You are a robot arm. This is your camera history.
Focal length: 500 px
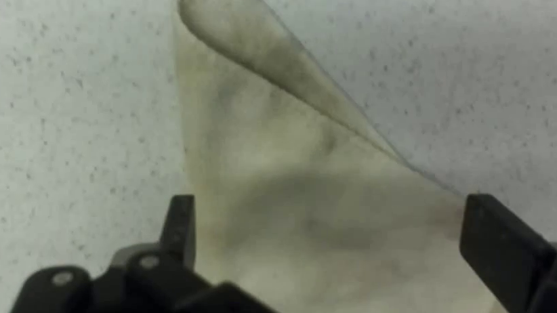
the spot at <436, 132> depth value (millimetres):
243
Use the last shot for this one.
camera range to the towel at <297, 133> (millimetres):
230
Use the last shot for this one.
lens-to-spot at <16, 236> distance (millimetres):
230
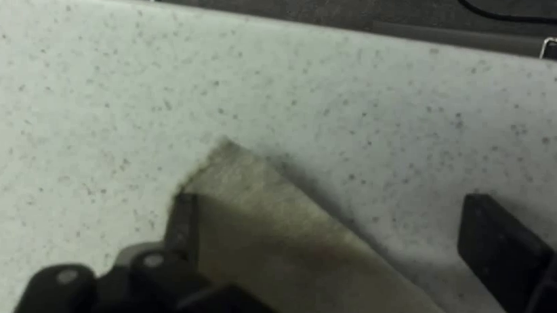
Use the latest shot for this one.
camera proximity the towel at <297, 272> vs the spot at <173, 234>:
spot at <173, 234>
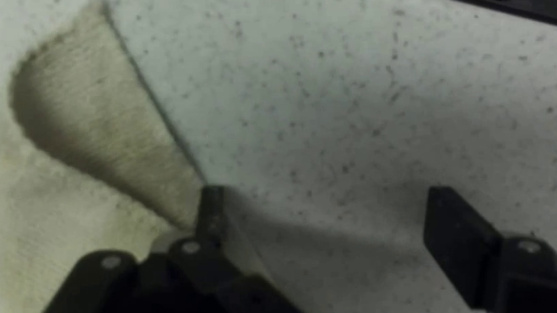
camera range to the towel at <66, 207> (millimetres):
154
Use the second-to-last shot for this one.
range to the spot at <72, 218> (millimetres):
190
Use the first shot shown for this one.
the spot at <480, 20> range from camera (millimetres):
223
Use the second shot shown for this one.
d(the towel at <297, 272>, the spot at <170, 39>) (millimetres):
92
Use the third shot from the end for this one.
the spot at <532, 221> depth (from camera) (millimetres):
277
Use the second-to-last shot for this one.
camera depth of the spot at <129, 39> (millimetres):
169
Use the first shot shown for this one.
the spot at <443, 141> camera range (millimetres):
246
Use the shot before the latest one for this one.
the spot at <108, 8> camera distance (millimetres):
167
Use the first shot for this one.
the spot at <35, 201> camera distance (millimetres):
225
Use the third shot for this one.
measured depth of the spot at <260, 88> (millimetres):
154
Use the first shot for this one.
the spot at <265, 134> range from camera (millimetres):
228
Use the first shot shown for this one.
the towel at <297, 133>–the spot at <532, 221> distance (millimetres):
141
